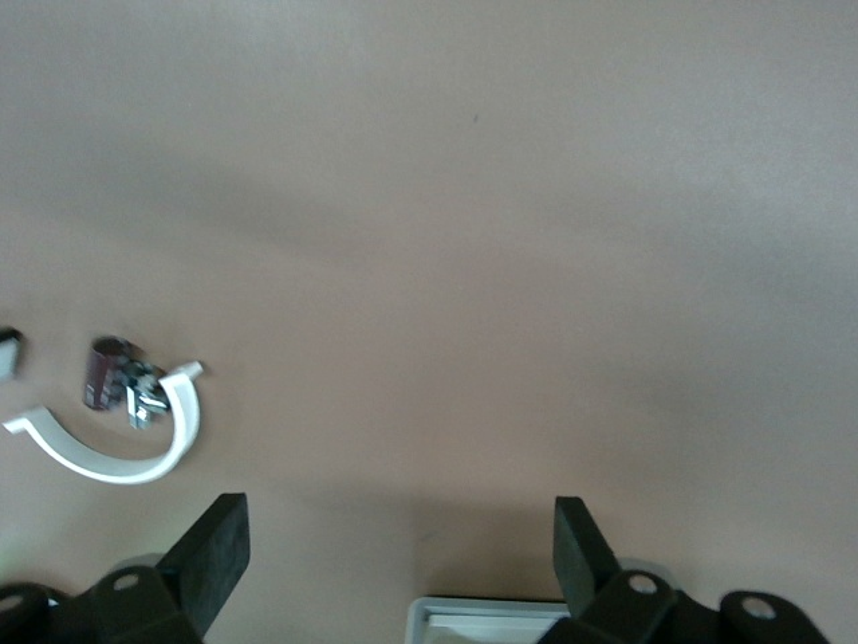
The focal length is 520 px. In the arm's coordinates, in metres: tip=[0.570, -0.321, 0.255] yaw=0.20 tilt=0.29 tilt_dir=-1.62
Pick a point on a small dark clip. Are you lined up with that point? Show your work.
Small dark clip: pixel (109, 374)
Where the gripper would land: (443, 287)
Error right in the picture ≈ -0.284 m
Error up in the picture ≈ -0.072 m
Picture right, in the arm's axes = (cos(yaw), sin(yaw)) = (cos(0.20), sin(0.20)) = (0.980, 0.199)
Picture up, in the arm's axes = (-sin(yaw), cos(yaw)) = (-0.199, 0.980)
Move = error right × picture right + error up × picture up = -0.284 × (0.980, 0.199) + (-0.072) × (-0.199, 0.980) = (-0.264, -0.127) m
Target = tip + move = (0.570, -0.321) + (-0.264, -0.127) = (0.306, -0.448) m
Distance to move = √((-0.264)² + (-0.127)²) = 0.293 m
Lined up (within 0.02 m)? 0.293 ≥ 0.02, so no
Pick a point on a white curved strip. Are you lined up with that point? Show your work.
White curved strip: pixel (124, 471)
Where the gripper would land: (443, 287)
Error right in the picture ≈ -0.307 m
Error up in the picture ≈ -0.181 m
Picture right, in the arm's axes = (cos(yaw), sin(yaw)) = (cos(0.20), sin(0.20)) = (0.980, 0.199)
Picture up, in the arm's axes = (-sin(yaw), cos(yaw)) = (-0.199, 0.980)
Move = error right × picture right + error up × picture up = -0.307 × (0.980, 0.199) + (-0.181) × (-0.199, 0.980) = (-0.265, -0.238) m
Target = tip + move = (0.570, -0.321) + (-0.265, -0.238) = (0.305, -0.559) m
Distance to move = √((-0.265)² + (-0.238)²) = 0.356 m
Lined up (within 0.02 m)? 0.356 ≥ 0.02, so no
